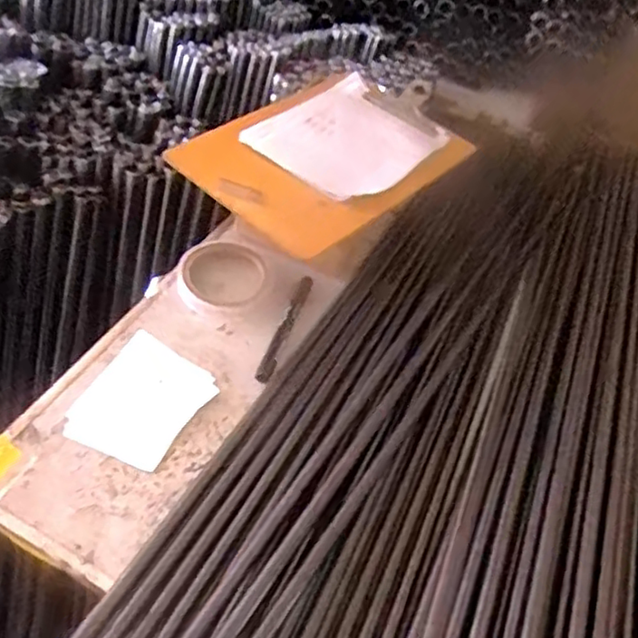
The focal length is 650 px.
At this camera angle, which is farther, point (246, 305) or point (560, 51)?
point (560, 51)

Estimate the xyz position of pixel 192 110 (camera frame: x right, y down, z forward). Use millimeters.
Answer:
(-186, -308, 954)

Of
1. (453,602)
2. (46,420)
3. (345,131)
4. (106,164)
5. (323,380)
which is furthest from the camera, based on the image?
(106,164)

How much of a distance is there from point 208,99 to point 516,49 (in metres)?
0.475

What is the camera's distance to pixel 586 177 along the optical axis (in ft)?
2.862

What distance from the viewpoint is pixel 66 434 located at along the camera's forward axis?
530mm

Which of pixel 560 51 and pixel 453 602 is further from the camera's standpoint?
pixel 560 51

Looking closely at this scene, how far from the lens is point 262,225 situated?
58.2 cm

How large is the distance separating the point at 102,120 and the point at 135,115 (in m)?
0.047

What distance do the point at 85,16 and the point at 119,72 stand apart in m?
0.110

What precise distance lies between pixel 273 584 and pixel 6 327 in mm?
581

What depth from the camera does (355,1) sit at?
3.338ft

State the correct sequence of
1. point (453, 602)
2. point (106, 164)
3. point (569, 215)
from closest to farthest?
point (453, 602), point (569, 215), point (106, 164)

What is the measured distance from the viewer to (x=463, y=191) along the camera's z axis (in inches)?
32.22

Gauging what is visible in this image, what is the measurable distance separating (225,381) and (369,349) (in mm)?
142

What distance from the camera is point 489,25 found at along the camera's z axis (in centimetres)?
97.2

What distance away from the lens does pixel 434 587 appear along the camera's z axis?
48.4cm

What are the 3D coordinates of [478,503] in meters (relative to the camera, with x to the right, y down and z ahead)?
(0.131, 0.152, 0.534)

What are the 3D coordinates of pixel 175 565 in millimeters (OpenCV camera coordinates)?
(-105, 180, 472)

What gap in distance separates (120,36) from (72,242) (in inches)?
14.14

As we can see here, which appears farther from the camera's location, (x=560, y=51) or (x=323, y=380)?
(x=560, y=51)

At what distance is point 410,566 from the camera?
49.6 cm

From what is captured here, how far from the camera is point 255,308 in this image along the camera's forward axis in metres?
0.653
